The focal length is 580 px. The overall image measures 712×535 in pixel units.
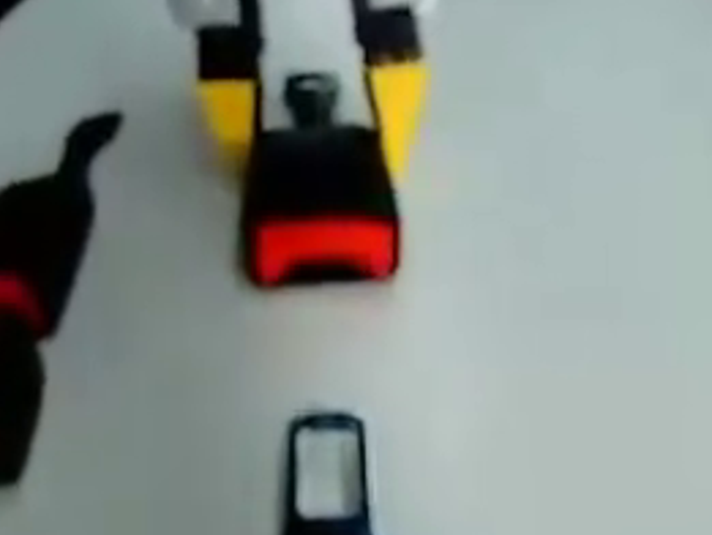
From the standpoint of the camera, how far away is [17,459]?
140mm

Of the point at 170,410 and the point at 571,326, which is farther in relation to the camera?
the point at 571,326

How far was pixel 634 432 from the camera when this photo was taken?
0.168m

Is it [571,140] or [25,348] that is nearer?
[25,348]

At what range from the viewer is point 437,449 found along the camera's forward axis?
0.528 ft

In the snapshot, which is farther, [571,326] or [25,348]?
[571,326]

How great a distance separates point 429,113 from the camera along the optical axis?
0.301 meters

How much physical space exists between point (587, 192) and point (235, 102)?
163mm

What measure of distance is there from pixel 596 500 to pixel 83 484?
153 millimetres

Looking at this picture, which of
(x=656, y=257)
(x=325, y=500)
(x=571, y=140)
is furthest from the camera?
(x=571, y=140)

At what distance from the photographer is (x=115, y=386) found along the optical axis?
0.172 m

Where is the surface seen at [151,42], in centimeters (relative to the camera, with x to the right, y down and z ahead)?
(-14.1, -17.3, 38.3)

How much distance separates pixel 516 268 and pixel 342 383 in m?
0.086

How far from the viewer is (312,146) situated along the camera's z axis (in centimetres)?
21.1

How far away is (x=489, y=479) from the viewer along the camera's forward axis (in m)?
0.155

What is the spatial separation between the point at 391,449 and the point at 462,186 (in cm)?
13.4

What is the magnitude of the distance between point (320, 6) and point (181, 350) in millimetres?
345

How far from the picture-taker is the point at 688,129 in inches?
13.05

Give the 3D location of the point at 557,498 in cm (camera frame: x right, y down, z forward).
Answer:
(6.0, 6.4, 15.1)

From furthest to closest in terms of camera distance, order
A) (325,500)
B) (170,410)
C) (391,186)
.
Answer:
(391,186) > (170,410) > (325,500)

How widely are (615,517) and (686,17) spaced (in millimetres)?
641

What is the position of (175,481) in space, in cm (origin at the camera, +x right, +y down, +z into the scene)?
(-5.1, 5.9, 14.9)

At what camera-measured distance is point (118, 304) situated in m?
0.197
